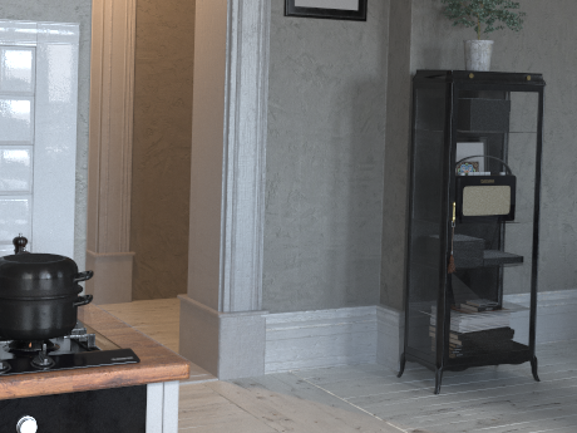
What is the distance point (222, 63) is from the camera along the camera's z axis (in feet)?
16.8

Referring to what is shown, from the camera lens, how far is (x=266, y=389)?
5.10 m

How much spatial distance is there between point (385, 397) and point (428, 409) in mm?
240

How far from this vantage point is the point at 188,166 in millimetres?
7027

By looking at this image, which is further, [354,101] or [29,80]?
[354,101]

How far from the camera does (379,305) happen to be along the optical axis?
5.59 metres

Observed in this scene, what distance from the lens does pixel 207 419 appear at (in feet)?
15.2

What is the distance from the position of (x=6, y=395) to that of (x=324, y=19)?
3.62 metres

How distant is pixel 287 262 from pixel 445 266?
79cm

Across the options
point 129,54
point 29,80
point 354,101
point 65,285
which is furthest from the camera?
point 129,54

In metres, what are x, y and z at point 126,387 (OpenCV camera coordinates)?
(-0.30, 0.31, 2.10)

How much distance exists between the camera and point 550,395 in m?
5.14

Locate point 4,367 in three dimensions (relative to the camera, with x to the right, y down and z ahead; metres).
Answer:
(-0.50, 0.26, 2.00)

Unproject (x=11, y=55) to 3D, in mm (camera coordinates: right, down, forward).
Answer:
(-660, -383, 2631)

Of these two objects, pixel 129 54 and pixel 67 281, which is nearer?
pixel 67 281

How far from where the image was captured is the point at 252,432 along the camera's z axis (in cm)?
448

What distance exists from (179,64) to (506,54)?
2.12 meters

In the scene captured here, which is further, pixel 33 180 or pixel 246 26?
pixel 246 26

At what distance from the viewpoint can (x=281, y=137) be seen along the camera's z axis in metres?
5.28

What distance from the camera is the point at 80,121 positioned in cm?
277

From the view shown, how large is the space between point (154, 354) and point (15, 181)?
2.38 feet

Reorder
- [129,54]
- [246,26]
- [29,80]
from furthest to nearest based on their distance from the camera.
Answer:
[129,54], [246,26], [29,80]

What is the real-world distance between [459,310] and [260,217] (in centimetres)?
101
